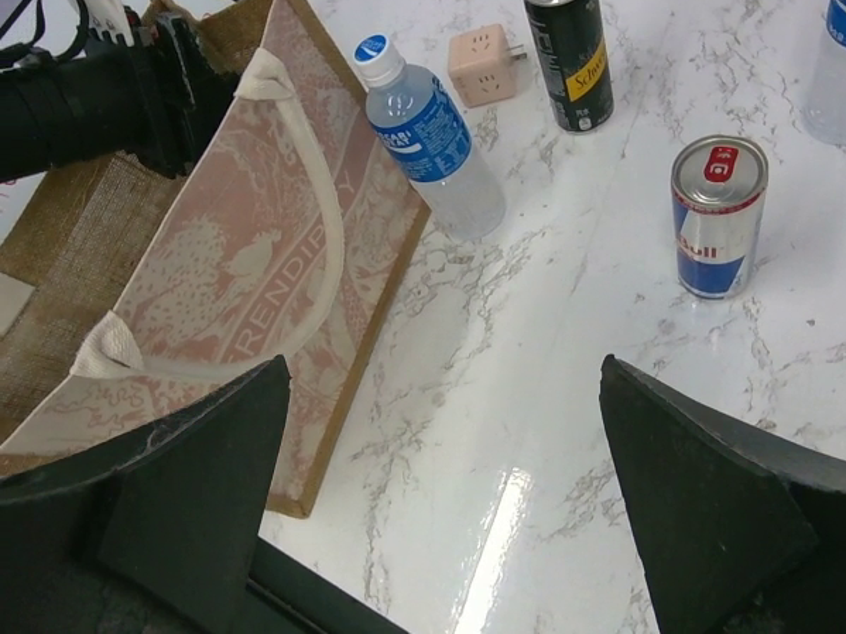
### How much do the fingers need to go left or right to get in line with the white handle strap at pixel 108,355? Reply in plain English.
Measured sideways from the fingers, the position of the white handle strap at pixel 108,355 is 17.3 cm left.

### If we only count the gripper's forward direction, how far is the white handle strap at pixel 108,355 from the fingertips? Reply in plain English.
Moving straight along its axis, the tool tip reaches the level of the white handle strap at pixel 108,355 after 8.0 cm.

